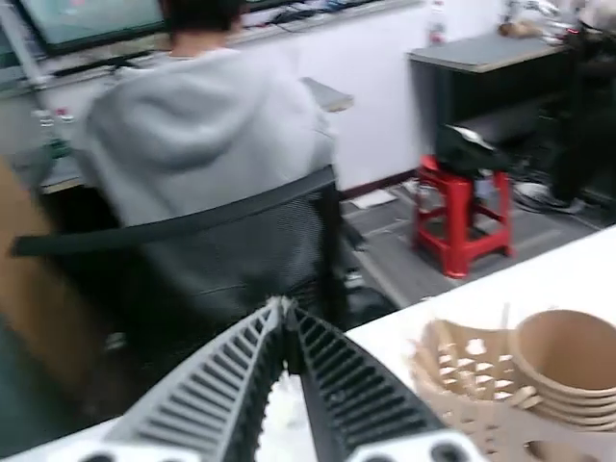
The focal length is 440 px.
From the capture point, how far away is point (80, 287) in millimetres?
720

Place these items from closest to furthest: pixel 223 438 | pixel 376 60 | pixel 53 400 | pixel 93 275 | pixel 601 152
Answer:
pixel 223 438
pixel 93 275
pixel 53 400
pixel 601 152
pixel 376 60

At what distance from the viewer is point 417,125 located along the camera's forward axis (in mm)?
2136

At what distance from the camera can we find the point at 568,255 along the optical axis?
596mm

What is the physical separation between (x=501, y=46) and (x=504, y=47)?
0.068 ft

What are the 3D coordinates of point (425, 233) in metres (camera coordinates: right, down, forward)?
(0.497, 0.030, 1.710)

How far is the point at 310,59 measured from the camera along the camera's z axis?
73.70 inches

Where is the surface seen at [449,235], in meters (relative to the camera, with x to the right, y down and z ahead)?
(0.531, 0.034, 1.540)

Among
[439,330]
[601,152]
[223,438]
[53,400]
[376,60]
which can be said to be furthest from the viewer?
[376,60]

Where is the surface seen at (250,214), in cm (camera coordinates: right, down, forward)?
(-7.0, -1.7, 63.1)

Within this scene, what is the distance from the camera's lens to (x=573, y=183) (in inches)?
64.41

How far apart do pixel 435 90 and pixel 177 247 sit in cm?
173.3

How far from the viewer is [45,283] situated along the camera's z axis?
1110 mm

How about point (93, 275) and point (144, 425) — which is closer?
point (144, 425)

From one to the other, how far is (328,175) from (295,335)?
21.66 inches

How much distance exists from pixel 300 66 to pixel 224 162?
1.279 metres

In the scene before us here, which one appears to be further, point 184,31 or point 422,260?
point 422,260

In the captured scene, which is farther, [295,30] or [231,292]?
[295,30]

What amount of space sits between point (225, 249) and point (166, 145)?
193 mm

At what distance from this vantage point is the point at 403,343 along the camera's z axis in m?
0.524

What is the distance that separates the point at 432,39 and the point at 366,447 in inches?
83.52

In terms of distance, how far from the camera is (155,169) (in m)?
0.727

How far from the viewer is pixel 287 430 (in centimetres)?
45.7
